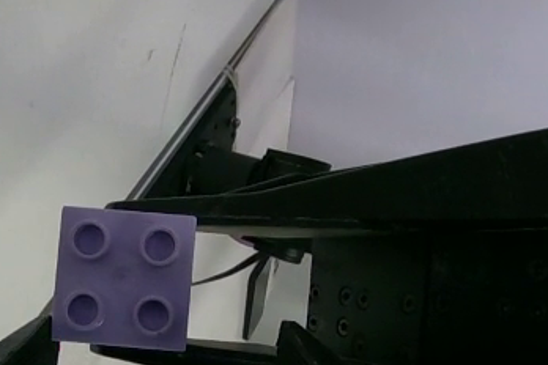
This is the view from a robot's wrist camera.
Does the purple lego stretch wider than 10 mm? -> yep
